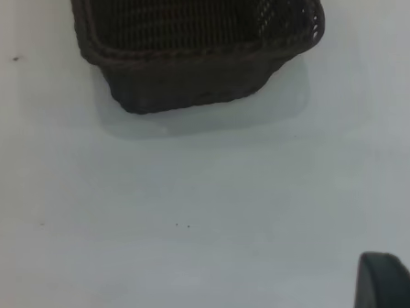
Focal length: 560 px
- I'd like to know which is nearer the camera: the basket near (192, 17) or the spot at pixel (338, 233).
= spot at pixel (338, 233)
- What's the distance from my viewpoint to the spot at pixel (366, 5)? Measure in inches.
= 23.3
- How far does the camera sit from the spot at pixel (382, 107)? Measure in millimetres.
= 527
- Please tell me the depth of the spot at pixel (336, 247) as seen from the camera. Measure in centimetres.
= 45.4
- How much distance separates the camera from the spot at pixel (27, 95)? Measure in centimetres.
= 51.2
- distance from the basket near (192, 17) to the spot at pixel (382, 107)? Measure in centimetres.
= 20.5
